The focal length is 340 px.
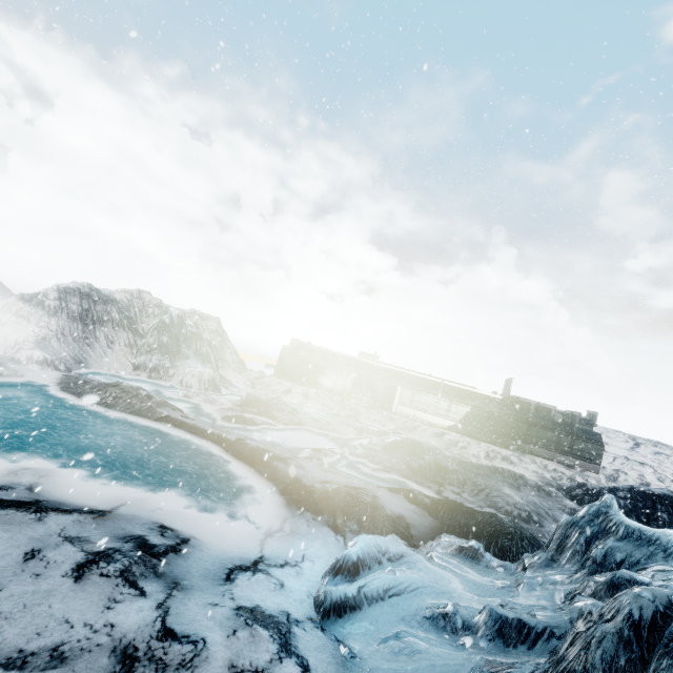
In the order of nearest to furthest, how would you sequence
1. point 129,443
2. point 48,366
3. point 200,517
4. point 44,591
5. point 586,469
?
1. point 44,591
2. point 200,517
3. point 129,443
4. point 48,366
5. point 586,469

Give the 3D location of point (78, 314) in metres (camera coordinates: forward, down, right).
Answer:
(22.53, -1.44, -17.29)

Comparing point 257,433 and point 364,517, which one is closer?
point 364,517

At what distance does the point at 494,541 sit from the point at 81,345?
25150 mm

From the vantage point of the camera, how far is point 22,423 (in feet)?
37.7

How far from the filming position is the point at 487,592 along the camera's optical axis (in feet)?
21.3

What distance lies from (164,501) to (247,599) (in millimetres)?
4265

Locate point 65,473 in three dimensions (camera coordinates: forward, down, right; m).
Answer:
(8.87, 3.62, -7.14)

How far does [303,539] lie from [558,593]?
217 inches

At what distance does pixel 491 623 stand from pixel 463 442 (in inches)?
975

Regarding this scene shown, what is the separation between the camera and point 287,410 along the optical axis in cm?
2298

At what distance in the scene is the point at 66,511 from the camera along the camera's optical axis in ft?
22.8

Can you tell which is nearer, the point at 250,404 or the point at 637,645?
the point at 637,645

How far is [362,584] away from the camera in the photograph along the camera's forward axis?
6.65 metres

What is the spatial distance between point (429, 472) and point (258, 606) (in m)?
12.7

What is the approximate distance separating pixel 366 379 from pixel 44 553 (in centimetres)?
3814

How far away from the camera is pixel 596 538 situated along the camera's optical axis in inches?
259

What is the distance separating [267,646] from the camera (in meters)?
4.96

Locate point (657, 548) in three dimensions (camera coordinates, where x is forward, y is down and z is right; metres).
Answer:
(5.82, 3.66, 5.56)

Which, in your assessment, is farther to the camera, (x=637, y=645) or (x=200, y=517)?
(x=200, y=517)

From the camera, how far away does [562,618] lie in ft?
16.2

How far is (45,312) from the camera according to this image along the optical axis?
20.8m

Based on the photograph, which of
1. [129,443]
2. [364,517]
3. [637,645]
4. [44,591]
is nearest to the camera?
[637,645]
